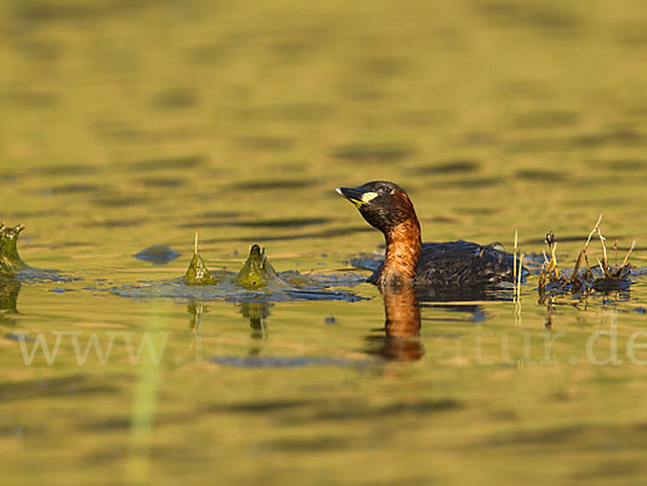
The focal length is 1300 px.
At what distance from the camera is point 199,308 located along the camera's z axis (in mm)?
11642

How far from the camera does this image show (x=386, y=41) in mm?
37143

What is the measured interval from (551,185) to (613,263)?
5.16 m

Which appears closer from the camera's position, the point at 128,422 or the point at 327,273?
the point at 128,422

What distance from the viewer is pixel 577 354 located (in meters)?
9.47

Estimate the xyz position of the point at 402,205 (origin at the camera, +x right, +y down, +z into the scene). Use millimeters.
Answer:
(788, -370, 12979)

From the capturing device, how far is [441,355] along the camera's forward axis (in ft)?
31.2

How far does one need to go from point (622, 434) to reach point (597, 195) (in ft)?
36.1

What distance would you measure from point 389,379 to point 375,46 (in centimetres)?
2828

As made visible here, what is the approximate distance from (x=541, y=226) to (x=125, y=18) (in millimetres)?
28398

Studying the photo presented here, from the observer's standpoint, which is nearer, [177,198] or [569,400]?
[569,400]

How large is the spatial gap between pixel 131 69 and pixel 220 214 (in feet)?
52.4

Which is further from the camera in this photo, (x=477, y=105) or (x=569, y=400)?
(x=477, y=105)

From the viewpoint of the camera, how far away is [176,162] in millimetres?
21301

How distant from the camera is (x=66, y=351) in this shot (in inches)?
383

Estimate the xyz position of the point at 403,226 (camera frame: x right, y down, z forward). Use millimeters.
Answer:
(809, -166, 13127)

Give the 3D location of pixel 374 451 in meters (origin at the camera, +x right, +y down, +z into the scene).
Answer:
(0.29, 1.16, 7.27)

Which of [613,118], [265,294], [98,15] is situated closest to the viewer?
[265,294]

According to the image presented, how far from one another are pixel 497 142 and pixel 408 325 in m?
12.1

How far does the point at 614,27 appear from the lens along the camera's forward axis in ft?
127

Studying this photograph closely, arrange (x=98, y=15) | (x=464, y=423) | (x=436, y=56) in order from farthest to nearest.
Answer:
(x=98, y=15), (x=436, y=56), (x=464, y=423)

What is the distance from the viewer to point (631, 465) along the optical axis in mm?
6987

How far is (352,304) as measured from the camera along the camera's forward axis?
12.0 metres
